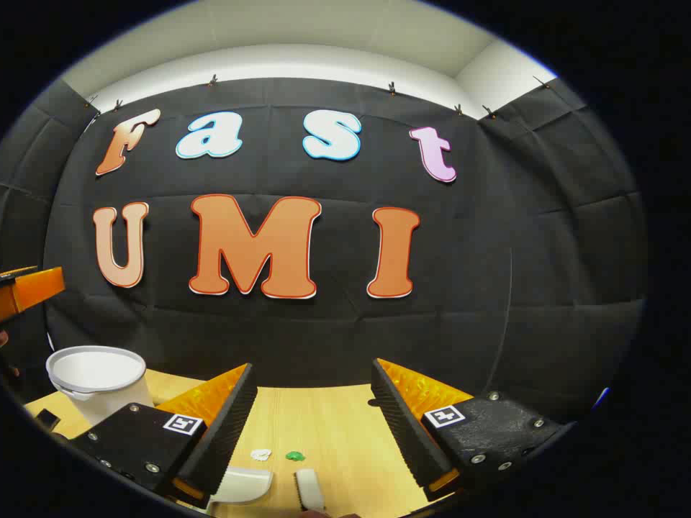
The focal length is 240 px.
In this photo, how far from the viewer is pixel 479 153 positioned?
681 mm

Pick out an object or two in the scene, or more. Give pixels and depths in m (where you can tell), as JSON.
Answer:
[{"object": "white dustpan", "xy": [241, 483]}, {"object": "small white broom", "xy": [309, 489]}, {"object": "white scrap", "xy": [260, 455]}, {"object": "table", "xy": [331, 417], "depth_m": 0.460}, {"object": "green scrap", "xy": [294, 455]}]

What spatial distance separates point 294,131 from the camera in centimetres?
52.9

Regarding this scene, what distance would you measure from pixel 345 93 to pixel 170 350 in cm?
105.5

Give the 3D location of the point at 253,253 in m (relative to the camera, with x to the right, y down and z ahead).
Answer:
(-0.217, -0.015, 0.512)

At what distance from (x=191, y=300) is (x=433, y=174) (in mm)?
810

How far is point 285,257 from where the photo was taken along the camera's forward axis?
0.531 metres

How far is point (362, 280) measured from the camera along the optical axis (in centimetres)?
58.7

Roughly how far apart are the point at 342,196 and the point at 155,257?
535 millimetres

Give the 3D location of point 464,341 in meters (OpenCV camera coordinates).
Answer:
(0.414, 0.302, 0.654)

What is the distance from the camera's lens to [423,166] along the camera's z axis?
0.628 m

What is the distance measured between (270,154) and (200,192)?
21.4cm

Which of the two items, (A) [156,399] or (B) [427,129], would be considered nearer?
(A) [156,399]

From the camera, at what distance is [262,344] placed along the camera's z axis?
542mm

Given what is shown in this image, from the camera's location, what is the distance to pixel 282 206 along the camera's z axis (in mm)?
522

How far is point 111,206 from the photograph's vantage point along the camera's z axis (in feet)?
1.308
